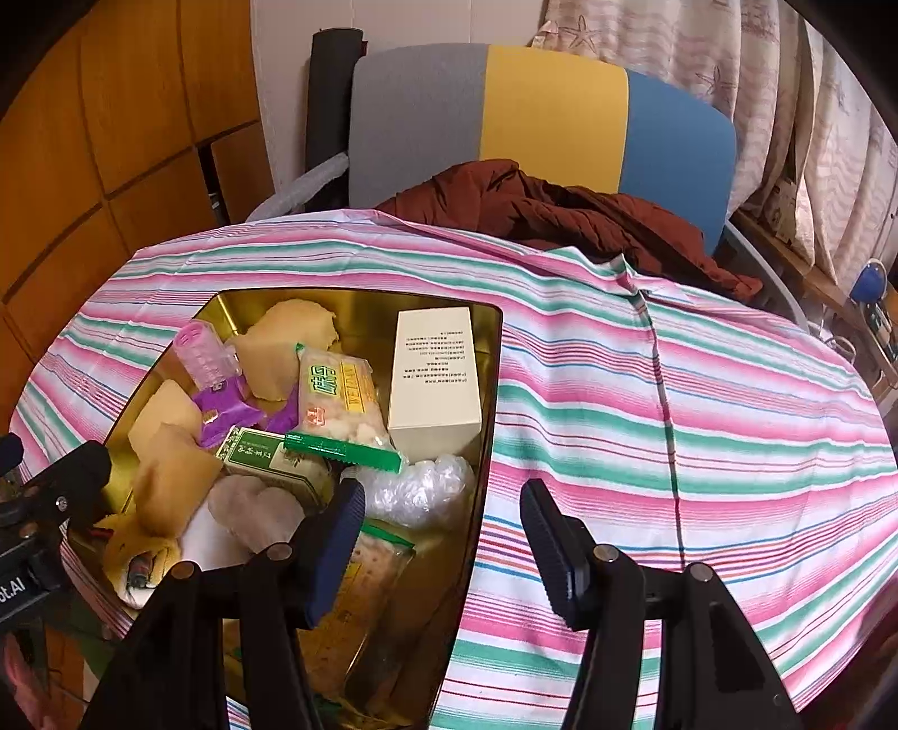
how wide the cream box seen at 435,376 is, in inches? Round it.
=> Roughly 2in
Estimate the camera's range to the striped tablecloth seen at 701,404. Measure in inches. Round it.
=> Roughly 10in
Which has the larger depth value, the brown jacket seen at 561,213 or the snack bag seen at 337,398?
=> The brown jacket
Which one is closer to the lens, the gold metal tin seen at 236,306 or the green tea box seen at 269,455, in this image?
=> The green tea box
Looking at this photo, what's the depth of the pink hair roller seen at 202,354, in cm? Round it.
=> Roughly 22cm
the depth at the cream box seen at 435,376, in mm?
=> Roughly 197mm
